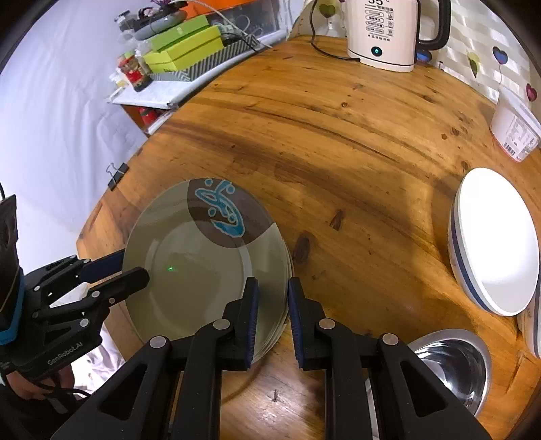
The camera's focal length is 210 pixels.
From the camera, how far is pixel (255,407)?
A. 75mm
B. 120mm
B.
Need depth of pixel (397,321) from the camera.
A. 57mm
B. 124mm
B.
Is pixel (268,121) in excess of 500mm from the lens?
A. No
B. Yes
A.
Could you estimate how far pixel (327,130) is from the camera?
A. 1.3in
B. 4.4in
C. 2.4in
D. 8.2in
D.
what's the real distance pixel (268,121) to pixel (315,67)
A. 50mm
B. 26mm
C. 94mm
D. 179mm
D.
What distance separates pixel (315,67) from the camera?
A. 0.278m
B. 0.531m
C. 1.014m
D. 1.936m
A.
